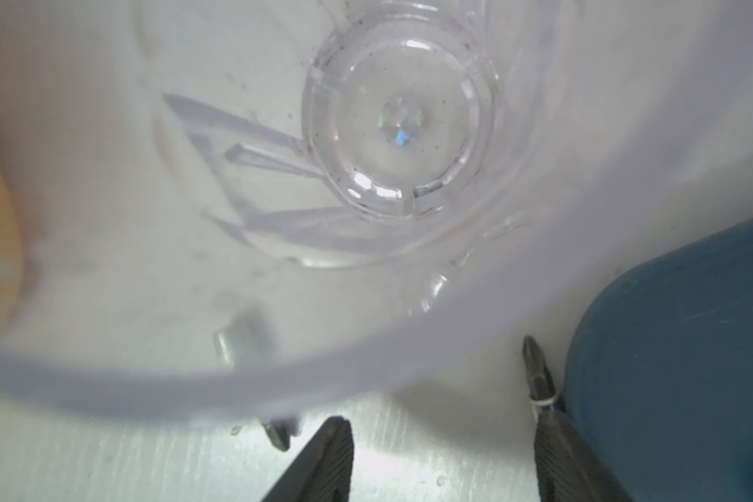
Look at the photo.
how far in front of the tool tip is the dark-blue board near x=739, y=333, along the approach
1.9 centimetres
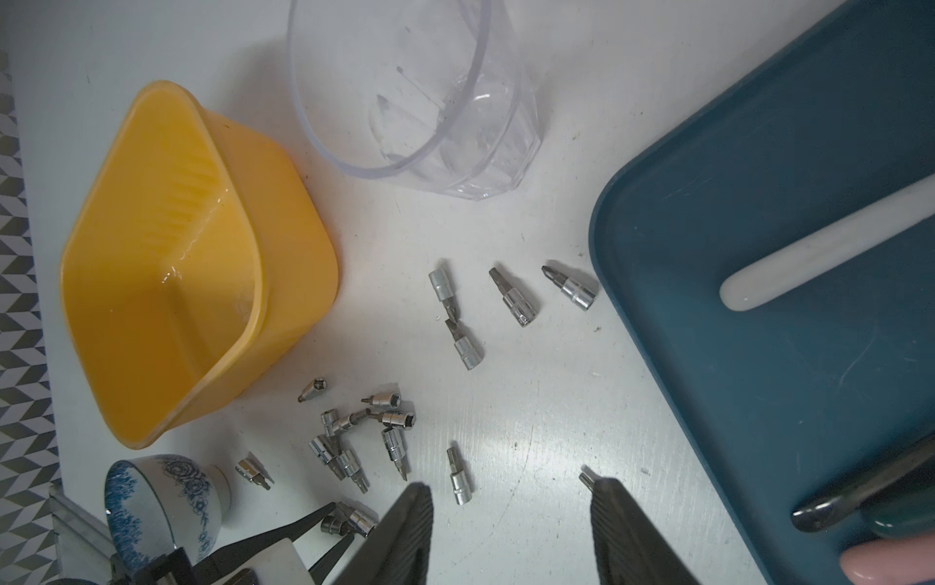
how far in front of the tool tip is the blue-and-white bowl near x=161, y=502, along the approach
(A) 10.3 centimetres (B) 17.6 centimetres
(A)
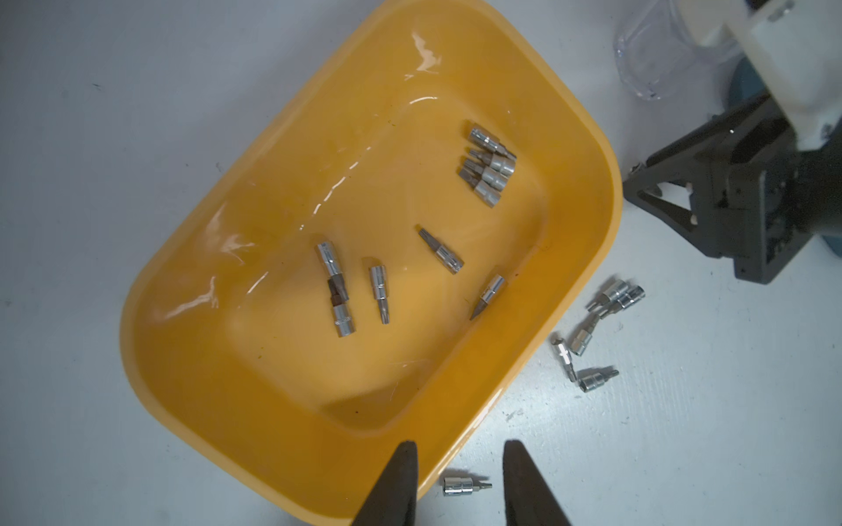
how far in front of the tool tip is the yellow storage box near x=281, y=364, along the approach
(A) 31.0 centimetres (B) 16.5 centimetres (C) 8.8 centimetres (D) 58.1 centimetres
(C)
